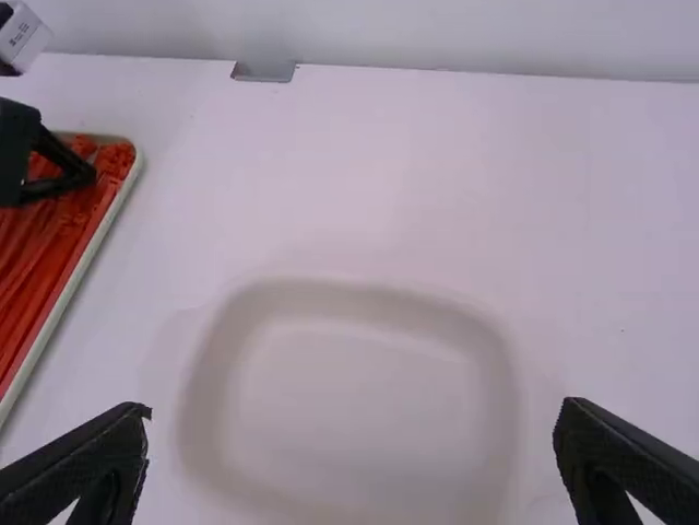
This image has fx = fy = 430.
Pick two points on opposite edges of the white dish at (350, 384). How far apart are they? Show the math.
True size ≈ 18.5 cm
Edge pixels: (181, 394), (519, 416)
Size in the image = √((519 − 181)² + (416 − 394)²) = 339 px
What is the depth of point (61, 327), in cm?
30.5
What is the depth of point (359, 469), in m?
0.246
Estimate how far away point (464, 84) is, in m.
0.416
